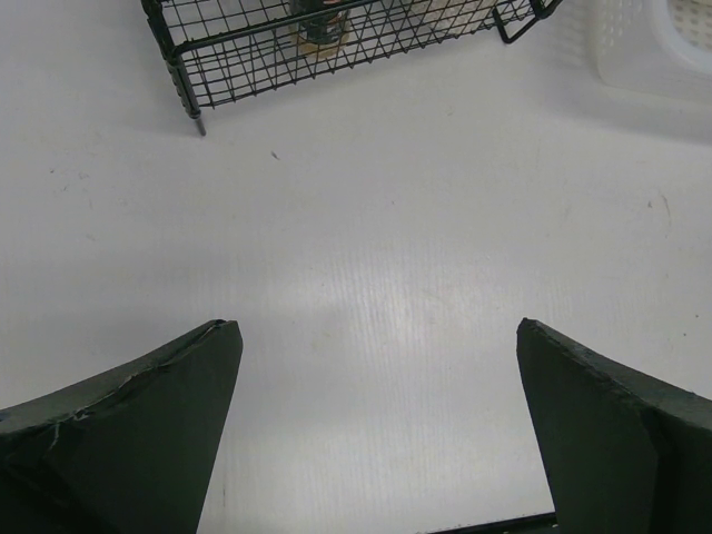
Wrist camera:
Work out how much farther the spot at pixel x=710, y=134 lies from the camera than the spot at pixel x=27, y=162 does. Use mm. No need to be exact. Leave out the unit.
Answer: 80
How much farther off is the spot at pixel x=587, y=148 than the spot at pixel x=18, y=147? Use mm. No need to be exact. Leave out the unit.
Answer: 61
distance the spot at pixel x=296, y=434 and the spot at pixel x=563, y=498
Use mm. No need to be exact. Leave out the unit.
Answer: 247
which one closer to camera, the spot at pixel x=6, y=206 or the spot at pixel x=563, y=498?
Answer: spot at pixel x=563, y=498
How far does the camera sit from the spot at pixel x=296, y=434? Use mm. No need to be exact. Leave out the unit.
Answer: 331
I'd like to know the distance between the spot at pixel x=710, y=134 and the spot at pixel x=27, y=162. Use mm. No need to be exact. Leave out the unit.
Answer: 528
